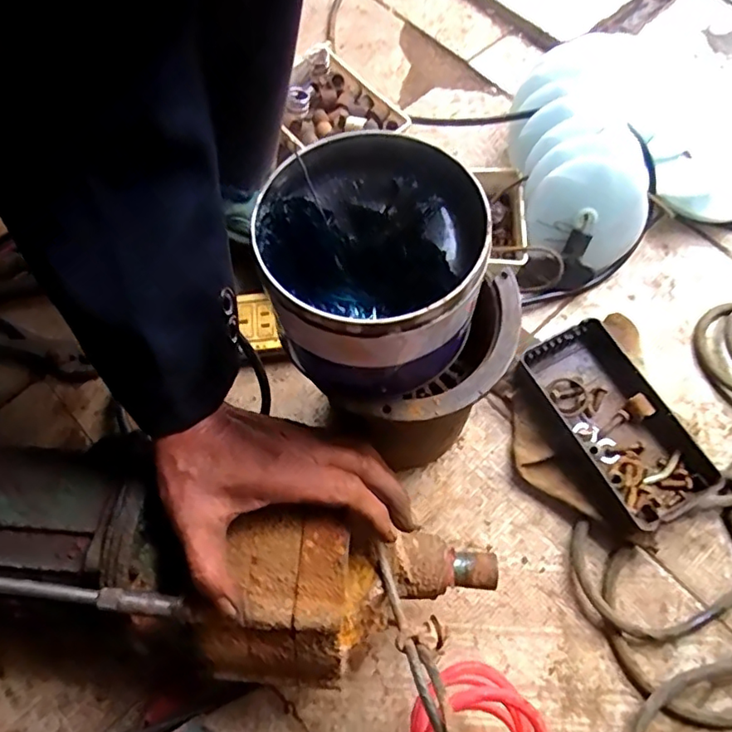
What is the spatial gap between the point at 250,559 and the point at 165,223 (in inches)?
8.04

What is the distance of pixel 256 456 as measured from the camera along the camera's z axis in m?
0.34

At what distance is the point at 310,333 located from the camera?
11.20 inches

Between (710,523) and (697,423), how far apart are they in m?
0.09

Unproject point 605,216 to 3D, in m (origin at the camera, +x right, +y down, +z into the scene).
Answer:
(0.230, -0.144, 0.543)

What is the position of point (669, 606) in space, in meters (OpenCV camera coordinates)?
(0.254, 0.201, 0.473)

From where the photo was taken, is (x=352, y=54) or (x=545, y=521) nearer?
(x=545, y=521)

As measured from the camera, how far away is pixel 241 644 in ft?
1.16

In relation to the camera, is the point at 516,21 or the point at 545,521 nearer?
the point at 545,521

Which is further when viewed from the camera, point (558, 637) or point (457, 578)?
point (558, 637)

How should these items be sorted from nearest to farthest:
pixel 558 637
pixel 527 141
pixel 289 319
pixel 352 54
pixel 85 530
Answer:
pixel 289 319 < pixel 85 530 < pixel 558 637 < pixel 527 141 < pixel 352 54

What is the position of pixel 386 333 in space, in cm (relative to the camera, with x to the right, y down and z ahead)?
(1.0, -1.6, 26.7)

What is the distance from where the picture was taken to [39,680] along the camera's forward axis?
462mm

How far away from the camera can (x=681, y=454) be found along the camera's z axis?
1.611ft

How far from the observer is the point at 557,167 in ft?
1.80

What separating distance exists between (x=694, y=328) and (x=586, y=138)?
21.6 centimetres

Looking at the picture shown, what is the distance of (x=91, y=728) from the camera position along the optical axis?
1.467ft

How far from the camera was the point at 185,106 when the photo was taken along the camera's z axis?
299 mm

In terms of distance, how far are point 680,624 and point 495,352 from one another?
30.5 cm

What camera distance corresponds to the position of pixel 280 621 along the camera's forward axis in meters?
0.34

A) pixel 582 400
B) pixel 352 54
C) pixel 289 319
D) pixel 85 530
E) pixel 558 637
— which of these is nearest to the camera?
pixel 289 319

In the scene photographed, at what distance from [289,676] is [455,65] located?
27.72 inches

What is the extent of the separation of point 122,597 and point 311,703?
0.663 ft
